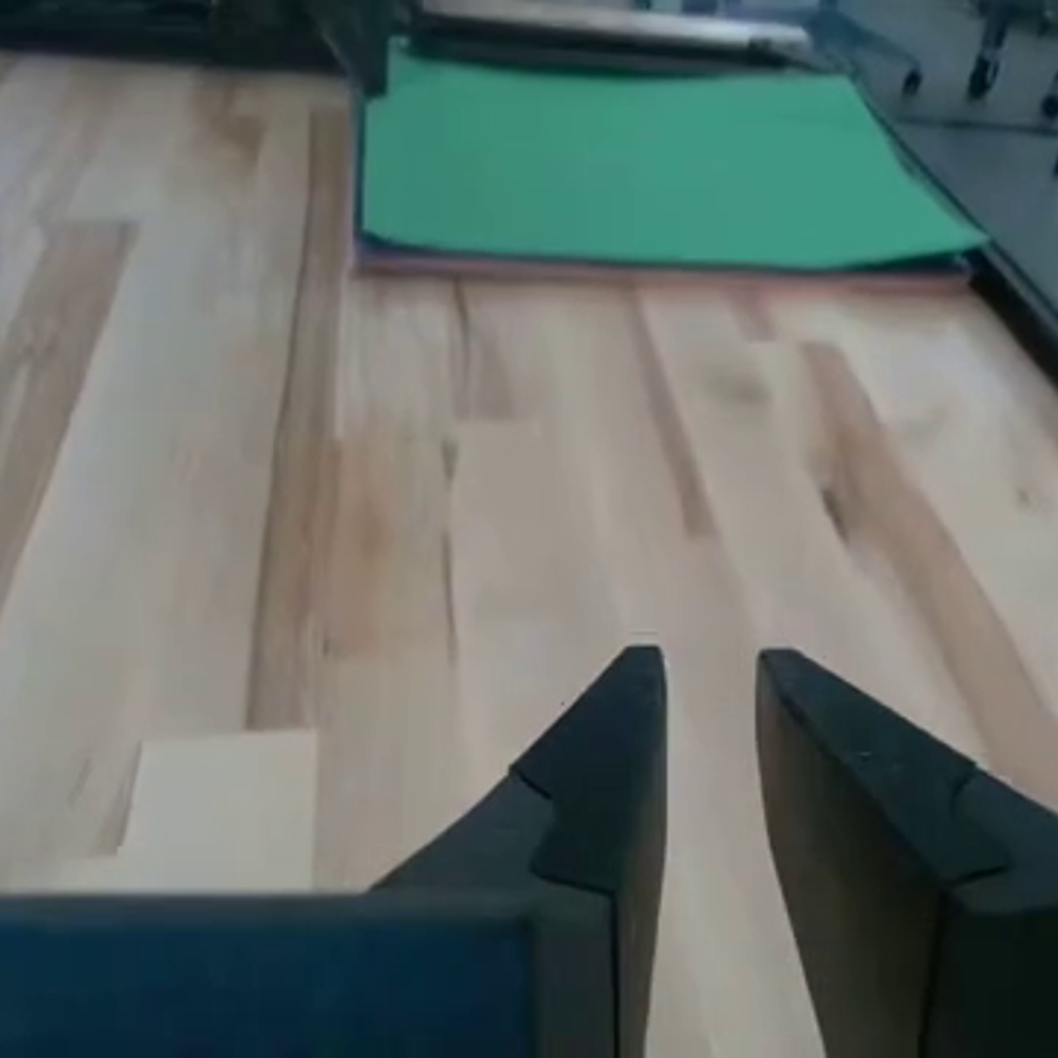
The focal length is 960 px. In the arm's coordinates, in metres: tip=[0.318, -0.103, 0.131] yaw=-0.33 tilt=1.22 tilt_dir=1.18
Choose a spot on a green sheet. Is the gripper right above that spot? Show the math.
Green sheet: pixel (630, 171)
Spot straight below the gripper: below the image
Error right in the image: about 0.006 m
Error up in the image: about 0.437 m
Image right, in the arm's axes = (cos(yaw), sin(yaw)) = (cos(-0.33), sin(-0.33)) = (0.946, -0.324)
Image up, in the arm's axes = (-sin(yaw), cos(yaw)) = (0.324, 0.946)
Move = error right * image right + error up * image up = 0.006 * (0.946, -0.324) + 0.437 * (0.324, 0.946) = (0.147, 0.411) m
New position = tip + move = (0.318, -0.103) + (0.147, 0.411) = (0.465, 0.308) m
Length of the move = sqrt(0.147^2 + 0.411^2) = 0.436 m
Lined up (within 0.02 m)? 0.436 >= 0.02, so no
